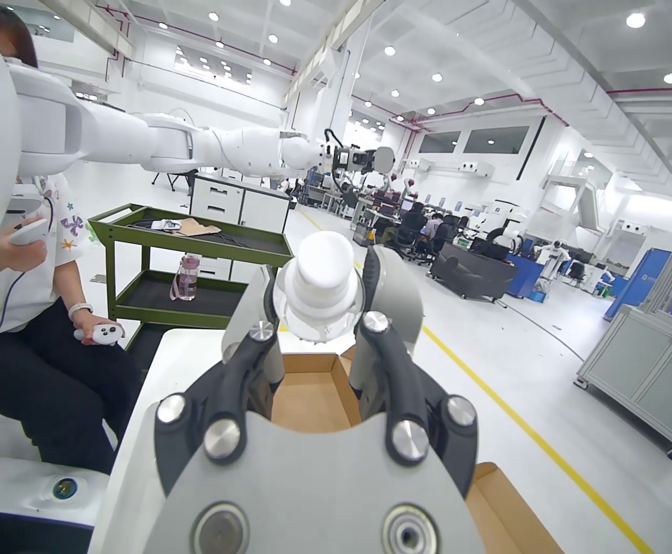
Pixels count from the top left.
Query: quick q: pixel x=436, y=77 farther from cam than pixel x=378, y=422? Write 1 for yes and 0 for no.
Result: 1
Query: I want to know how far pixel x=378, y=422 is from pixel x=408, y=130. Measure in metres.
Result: about 7.93m
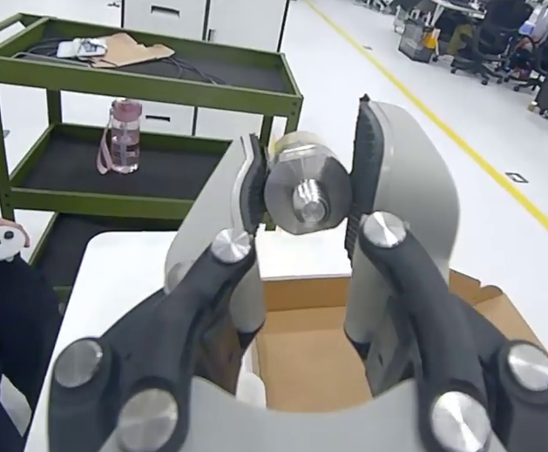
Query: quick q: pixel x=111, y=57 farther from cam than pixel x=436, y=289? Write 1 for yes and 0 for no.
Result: 1
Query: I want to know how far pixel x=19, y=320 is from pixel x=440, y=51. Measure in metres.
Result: about 4.57m
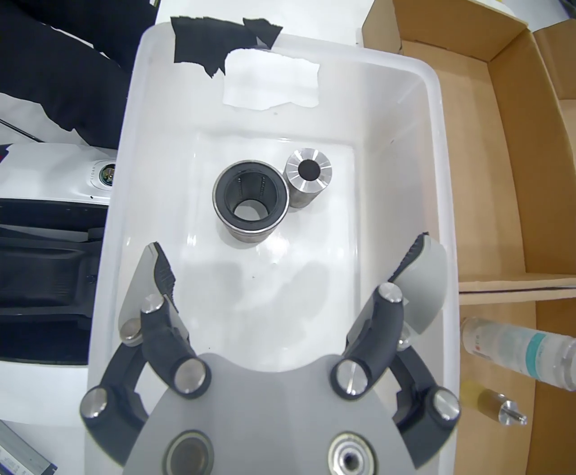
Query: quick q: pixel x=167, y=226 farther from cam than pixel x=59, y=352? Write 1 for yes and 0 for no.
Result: 0
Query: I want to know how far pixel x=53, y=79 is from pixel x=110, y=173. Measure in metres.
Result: about 0.17m
